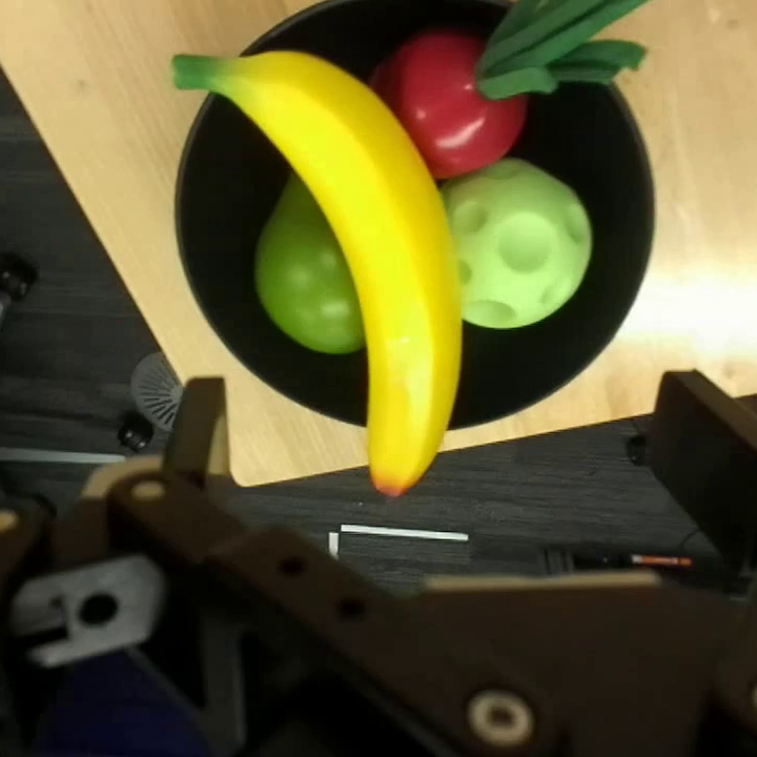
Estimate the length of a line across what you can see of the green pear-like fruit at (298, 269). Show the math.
Actual size ≈ 6.1 cm
Opposite edges: (277, 204), (327, 353)
Size in pixels = √((327 − 277)² + (353 − 204)²) = 157 px
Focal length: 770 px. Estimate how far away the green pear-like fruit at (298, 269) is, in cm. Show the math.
Depth = focal length × actual size ÷ size in pixels = 770 × 6.1 ÷ 157 = 29.9 cm
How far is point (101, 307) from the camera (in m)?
1.424
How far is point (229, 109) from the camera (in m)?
0.253
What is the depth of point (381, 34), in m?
0.254
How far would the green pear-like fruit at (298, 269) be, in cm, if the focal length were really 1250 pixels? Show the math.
Depth = focal length × actual size ÷ size in pixels = 1250 × 6.1 ÷ 157 = 48.6 cm
